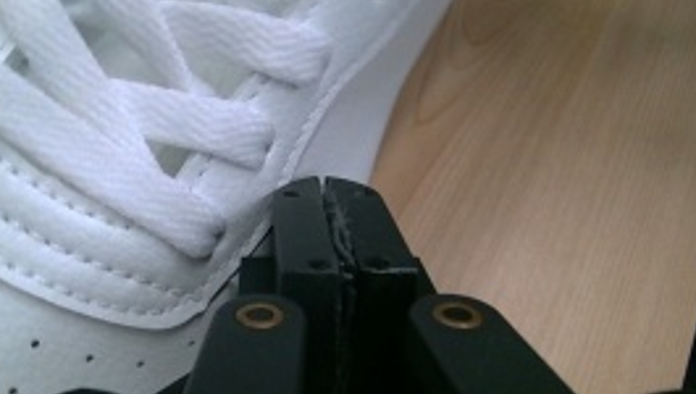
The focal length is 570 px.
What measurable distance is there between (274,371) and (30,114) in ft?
0.203

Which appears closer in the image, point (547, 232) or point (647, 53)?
point (547, 232)

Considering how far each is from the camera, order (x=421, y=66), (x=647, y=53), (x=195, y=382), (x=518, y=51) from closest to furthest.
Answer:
(x=195, y=382) → (x=421, y=66) → (x=518, y=51) → (x=647, y=53)

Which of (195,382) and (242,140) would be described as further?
(242,140)

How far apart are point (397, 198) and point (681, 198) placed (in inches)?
4.99

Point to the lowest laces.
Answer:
(143, 101)

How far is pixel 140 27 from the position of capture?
0.097 m

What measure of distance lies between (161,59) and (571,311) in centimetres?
16.0

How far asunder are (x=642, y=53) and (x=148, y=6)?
23.3 cm

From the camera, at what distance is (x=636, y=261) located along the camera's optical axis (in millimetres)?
221

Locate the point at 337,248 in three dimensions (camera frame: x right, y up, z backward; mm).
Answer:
(-2, -8, -88)

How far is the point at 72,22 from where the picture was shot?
9.4 cm

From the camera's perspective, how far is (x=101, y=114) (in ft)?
0.308

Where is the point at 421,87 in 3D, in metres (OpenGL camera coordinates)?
(0.025, 0.038, -0.206)

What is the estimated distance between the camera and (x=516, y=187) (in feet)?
0.684

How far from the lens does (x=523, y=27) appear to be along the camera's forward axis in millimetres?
239

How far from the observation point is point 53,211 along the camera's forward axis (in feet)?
0.302

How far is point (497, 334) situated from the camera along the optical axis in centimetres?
7.2
